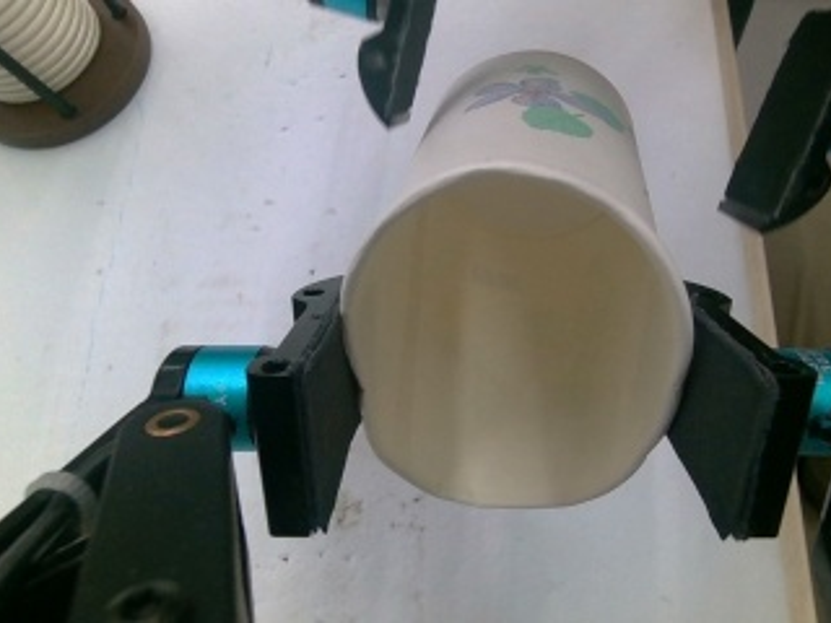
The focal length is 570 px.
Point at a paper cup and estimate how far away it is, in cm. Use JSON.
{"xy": [518, 312], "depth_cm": 11.6}
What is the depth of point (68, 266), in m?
0.275
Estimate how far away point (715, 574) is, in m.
0.216
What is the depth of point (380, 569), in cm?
22.4
